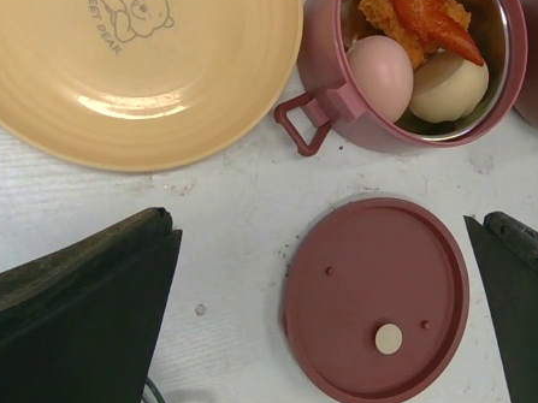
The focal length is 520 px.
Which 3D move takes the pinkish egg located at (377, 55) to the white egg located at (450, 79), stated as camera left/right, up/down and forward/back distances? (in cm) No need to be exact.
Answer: 5cm to the right, 2cm down and 0cm forward
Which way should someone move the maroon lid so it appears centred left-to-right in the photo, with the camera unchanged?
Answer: left
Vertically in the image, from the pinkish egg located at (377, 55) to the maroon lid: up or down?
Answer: down
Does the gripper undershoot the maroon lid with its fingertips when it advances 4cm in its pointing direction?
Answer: yes
